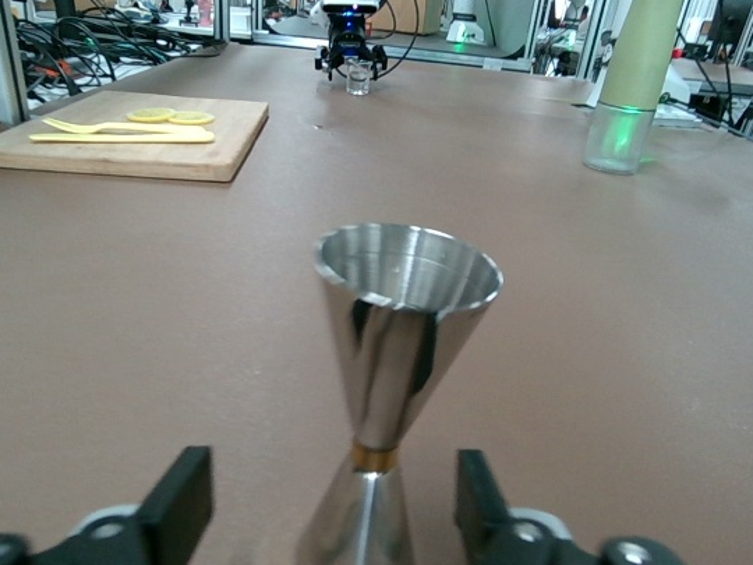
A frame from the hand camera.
Seen from the gripper's frame, the fingertips reach the wooden cutting board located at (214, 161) by moving 5 in left, 5 in up and 14 in forward.
The separation between the fingertips and the jigger measures 2 in.
